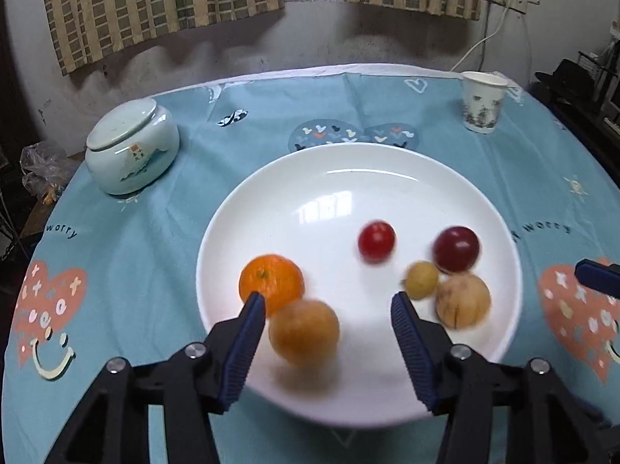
Planning a pinch grasp on the red tomato at (377, 240): how wide is it? Answer in cm. A rough figure will do.

3 centimetres

Compute the depth of the red tomato at (377, 240) in camera coordinates.
A. 21 centimetres B. 35 centimetres

A

Depth comparison between the white oval plate at (305, 207) and the paper cup at (484, 91): which is farther?
A. the paper cup B. the white oval plate

A

